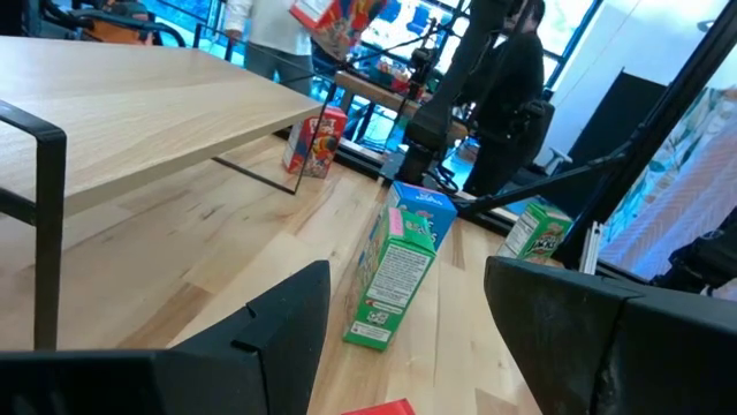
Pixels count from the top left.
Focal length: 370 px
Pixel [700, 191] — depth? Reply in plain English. Depth: 8.9 feet.
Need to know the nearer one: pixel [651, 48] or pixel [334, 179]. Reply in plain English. Closer: pixel [334, 179]
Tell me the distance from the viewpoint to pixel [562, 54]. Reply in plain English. Estimated at 12.6 feet.
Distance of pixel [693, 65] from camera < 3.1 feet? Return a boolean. True
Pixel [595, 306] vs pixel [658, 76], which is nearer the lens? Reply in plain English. I'd say pixel [595, 306].
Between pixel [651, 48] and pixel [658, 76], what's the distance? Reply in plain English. It's about 0.9 feet.
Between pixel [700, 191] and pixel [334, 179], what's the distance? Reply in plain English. It's about 10.4 feet.
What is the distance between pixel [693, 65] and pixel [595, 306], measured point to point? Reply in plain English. That's roughly 2.7 feet.
